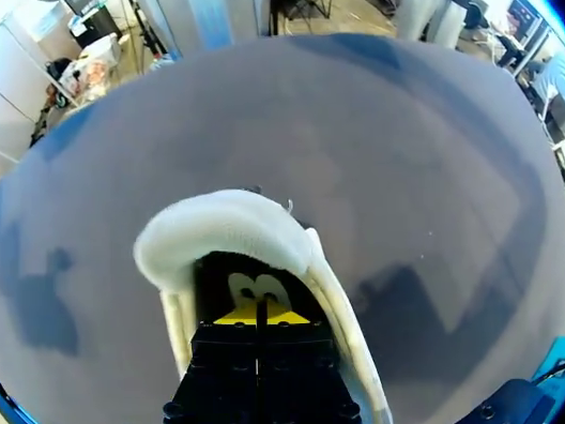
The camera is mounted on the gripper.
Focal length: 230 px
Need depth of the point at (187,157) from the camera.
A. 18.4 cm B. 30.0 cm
A
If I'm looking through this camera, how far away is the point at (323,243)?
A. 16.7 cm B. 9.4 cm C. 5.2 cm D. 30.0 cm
A
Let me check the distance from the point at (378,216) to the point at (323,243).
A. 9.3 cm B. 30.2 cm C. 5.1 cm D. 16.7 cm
C
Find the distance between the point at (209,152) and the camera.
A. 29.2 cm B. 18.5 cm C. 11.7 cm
B
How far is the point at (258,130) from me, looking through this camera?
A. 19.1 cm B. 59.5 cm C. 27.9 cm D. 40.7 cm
A
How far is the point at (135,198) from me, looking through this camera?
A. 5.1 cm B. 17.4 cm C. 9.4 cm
B
